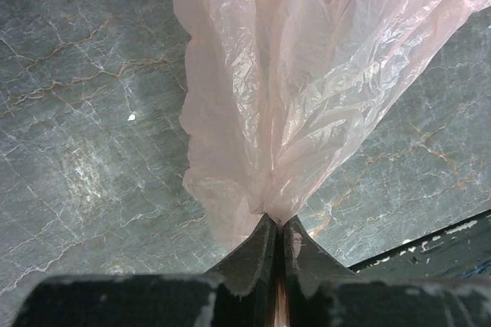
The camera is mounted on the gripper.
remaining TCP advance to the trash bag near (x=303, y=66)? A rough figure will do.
4 cm.
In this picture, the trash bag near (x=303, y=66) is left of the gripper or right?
Right.
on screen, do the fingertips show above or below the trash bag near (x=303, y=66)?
Below.
